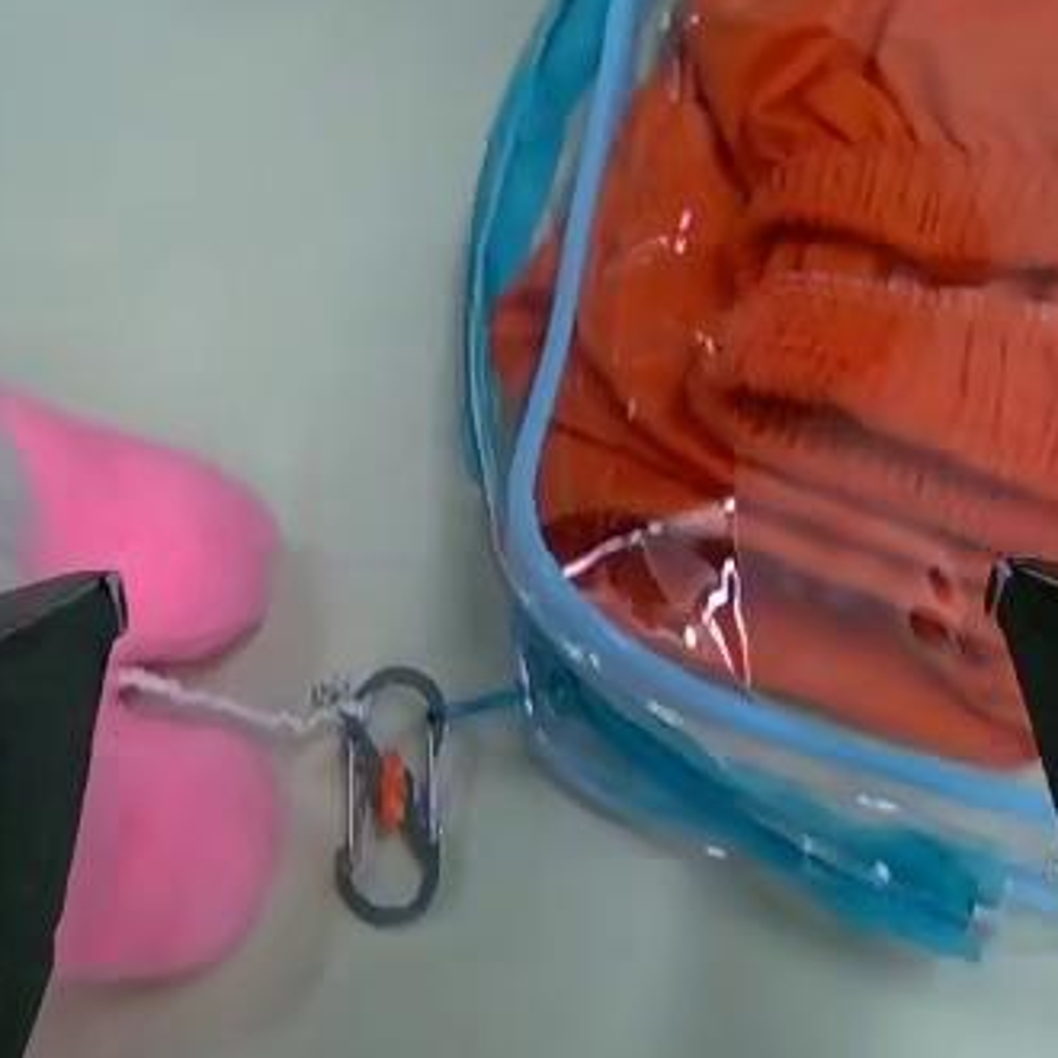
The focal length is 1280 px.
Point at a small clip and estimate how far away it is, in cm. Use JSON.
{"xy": [389, 803], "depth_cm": 16.9}
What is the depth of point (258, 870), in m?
0.157
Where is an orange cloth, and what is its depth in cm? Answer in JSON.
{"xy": [1053, 226], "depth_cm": 18.8}
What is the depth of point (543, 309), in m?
0.189
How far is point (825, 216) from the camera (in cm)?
19.1
